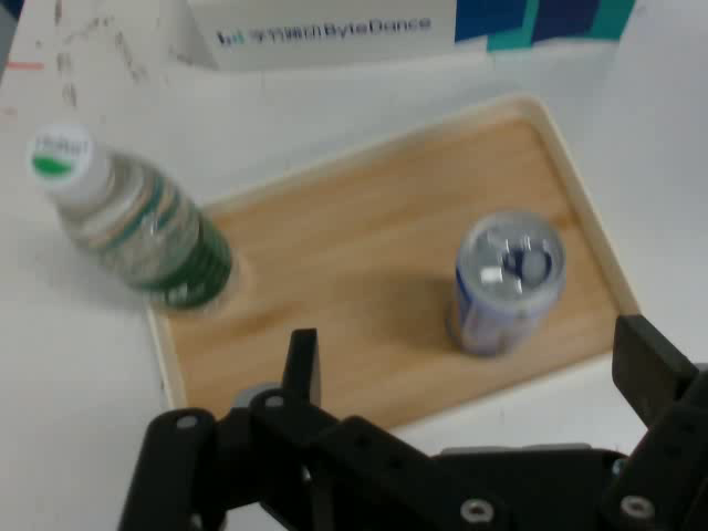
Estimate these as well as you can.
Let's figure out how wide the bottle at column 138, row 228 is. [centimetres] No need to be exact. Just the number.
5
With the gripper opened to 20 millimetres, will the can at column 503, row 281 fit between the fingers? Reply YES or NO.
NO
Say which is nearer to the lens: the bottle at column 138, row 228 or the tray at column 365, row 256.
bottle
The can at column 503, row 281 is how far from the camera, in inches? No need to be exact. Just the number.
12
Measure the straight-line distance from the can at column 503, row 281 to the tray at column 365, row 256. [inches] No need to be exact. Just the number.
6
